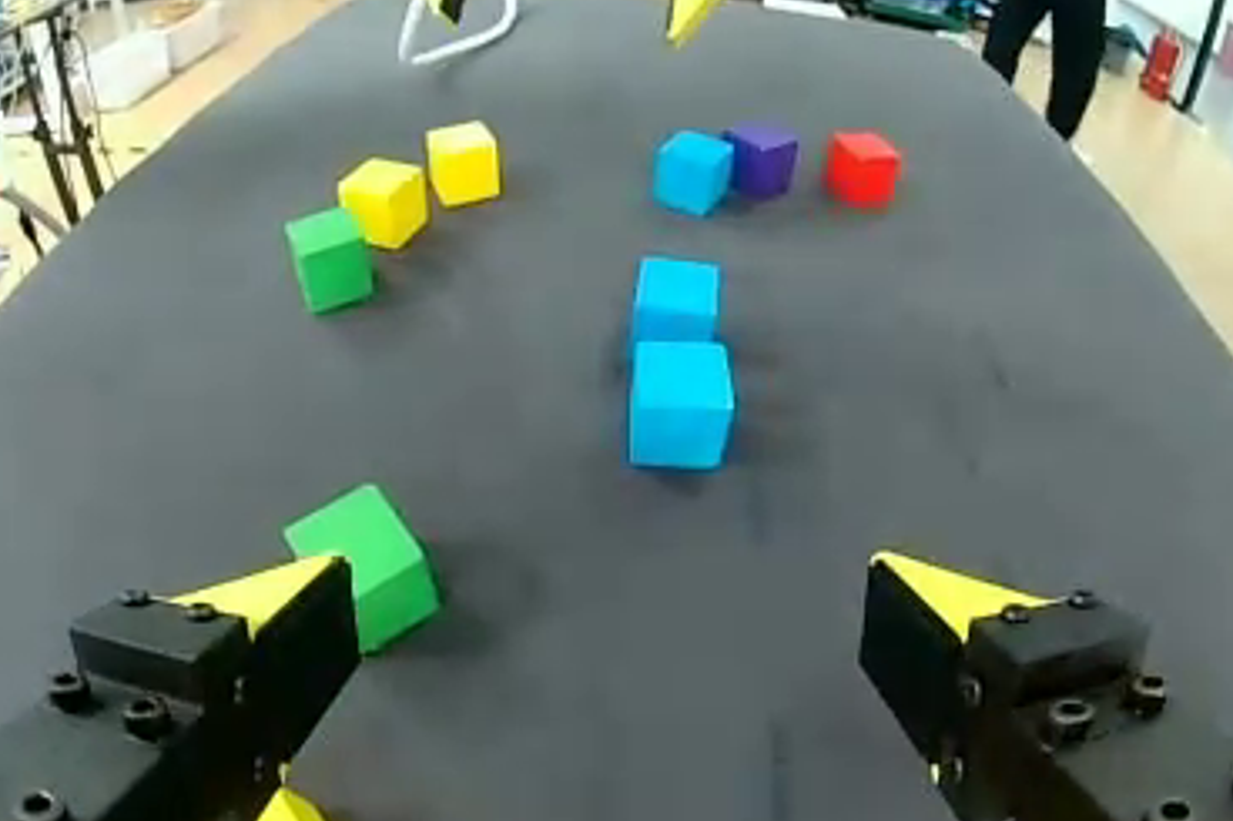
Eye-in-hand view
### What distance separates the blue cube at pixel (685, 407) from the camera, in cm? Reply in plain English.
The blue cube at pixel (685, 407) sits about 21.5 centimetres away.

### Am I right that the blue cube at pixel (685, 407) is wider than 1 centimetre? Reply YES or NO.
YES.

### Pick the farther one: the green cube at pixel (393, 584) or the yellow cube at pixel (386, 192). Reply in plain English.
That's the yellow cube.

### How far would I have to move to get from the green cube at pixel (393, 584) to the blue cube at pixel (685, 407) in a straight line, in cm? Reply in plain English.
About 10.1 centimetres apart.

